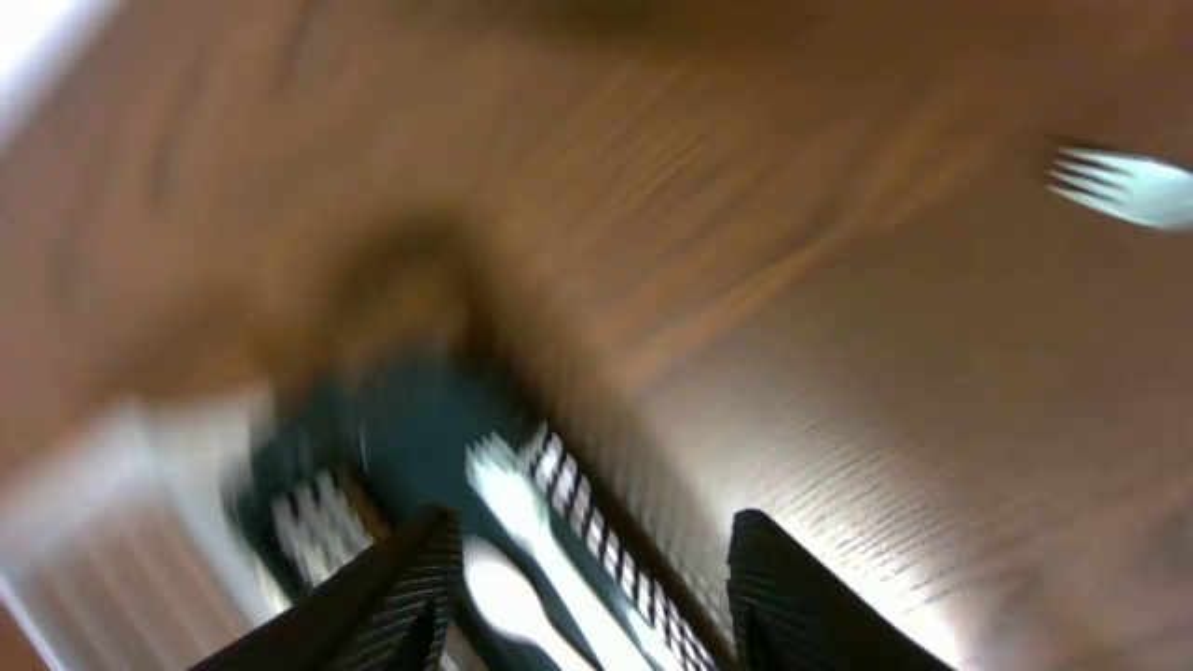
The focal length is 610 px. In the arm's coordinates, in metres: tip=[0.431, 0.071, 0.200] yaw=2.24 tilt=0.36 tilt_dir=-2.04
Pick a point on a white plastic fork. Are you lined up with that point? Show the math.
White plastic fork: at (1132, 187)
Going straight down, the gripper lands at: (659, 358)
Error right in the picture ≈ 0.202 m
Error up in the picture ≈ 0.081 m
Picture right, in the arm's axes = (cos(yaw), sin(yaw)) = (cos(2.24), sin(2.24)) = (-0.620, 0.784)
Picture up, in the arm's axes = (-sin(yaw), cos(yaw)) = (-0.784, -0.620)
Move = error right * picture right + error up * picture up = 0.202 * (-0.620, 0.784) + 0.081 * (-0.784, -0.620) = (-0.189, 0.108) m
New position = tip + move = (0.431, 0.071) + (-0.189, 0.108) = (0.242, 0.179) m
Distance to move = sqrt((-0.189)^2 + 0.108^2) = 0.218 m
Lined up (within 0.02 m)? 0.218 >= 0.02, so no
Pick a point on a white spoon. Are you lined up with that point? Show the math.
White spoon: at (504, 593)
Going straight down, the gripper lands at: (659, 358)
Error right in the picture ≈ -0.082 m
Error up in the picture ≈ -0.131 m
Picture right, in the arm's axes = (cos(yaw), sin(yaw)) = (cos(2.24), sin(2.24)) = (-0.620, 0.784)
Picture up, in the arm's axes = (-sin(yaw), cos(yaw)) = (-0.784, -0.620)
Move = error right * picture right + error up * picture up = -0.082 * (-0.620, 0.784) + (-0.131) * (-0.784, -0.620) = (0.154, 0.017) m
New position = tip + move = (0.431, 0.071) + (0.154, 0.017) = (0.585, 0.088) m
Distance to move = sqrt(0.154^2 + 0.017^2) = 0.155 m
Lined up (within 0.02 m)? 0.155 >= 0.02, so no
